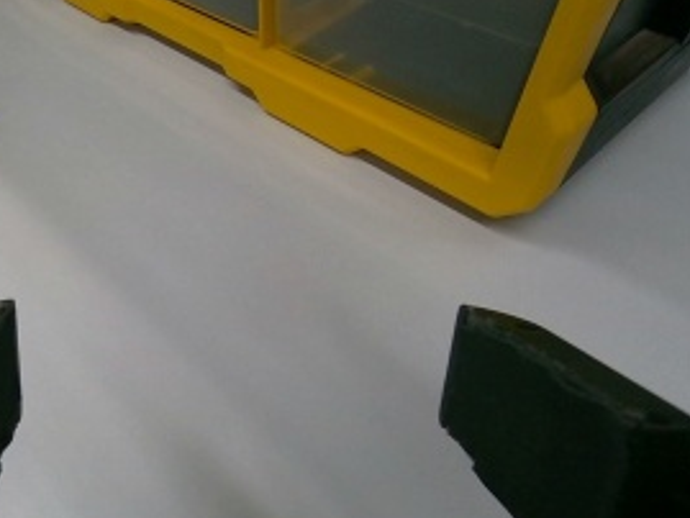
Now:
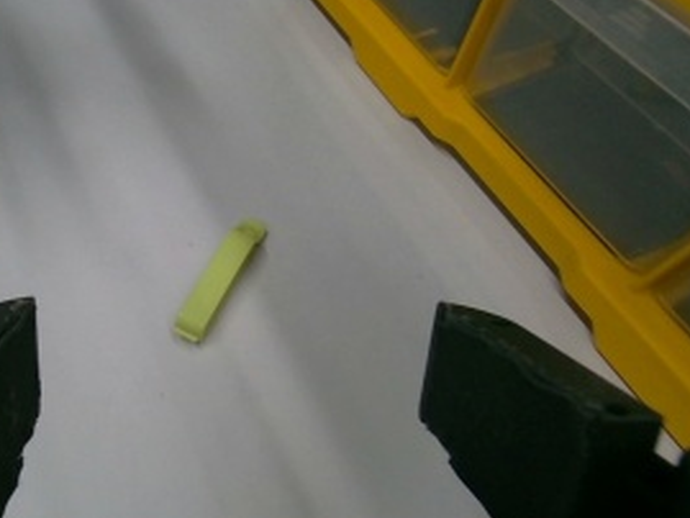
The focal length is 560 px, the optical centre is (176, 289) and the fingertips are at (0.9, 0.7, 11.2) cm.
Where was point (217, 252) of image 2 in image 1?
out of view
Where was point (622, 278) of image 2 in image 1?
[254, 45]
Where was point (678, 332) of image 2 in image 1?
[309, 67]
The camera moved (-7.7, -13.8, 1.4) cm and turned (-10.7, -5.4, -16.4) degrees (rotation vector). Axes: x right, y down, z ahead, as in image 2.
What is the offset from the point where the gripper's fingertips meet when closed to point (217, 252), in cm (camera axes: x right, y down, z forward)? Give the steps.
In image 1: out of view, so can't triangulate
Depth ≈ 24.8 cm
Right of the camera = (x − centre x) × depth / focal length = (217 − 176) × 24.8 / 560 = 1.8 cm
Down from the camera = (y − centre y) × depth / focal length = (252 − 289) × 24.8 / 560 = -1.6 cm
Offset = (right, down, depth) − fingertips = (1.8, -1.6, 24.8) − (0.9, 0.7, 11.2) = (0.9, -2.3, 13.6) cm
If I closed now, would that point be between the fingertips? no
